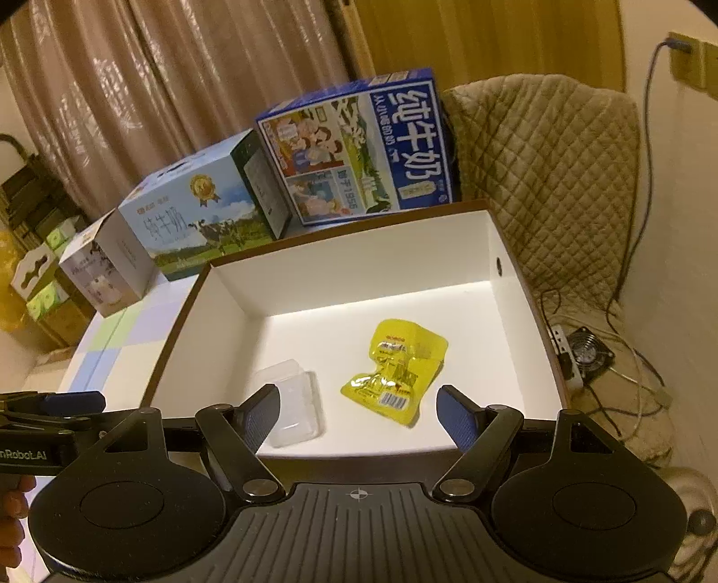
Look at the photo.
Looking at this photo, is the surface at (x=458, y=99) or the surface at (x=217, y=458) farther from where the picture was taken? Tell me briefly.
The surface at (x=458, y=99).
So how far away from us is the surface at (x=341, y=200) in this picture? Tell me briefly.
549 millimetres.
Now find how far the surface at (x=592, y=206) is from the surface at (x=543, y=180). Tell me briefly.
Around 133 millimetres, point to point.
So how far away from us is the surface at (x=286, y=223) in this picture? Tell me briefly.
Looks like 622 millimetres.
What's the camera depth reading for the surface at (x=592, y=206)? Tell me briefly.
Roughly 526 millimetres.
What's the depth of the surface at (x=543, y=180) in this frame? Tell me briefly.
Roughly 512 millimetres from the viewpoint.
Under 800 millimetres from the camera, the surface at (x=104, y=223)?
yep
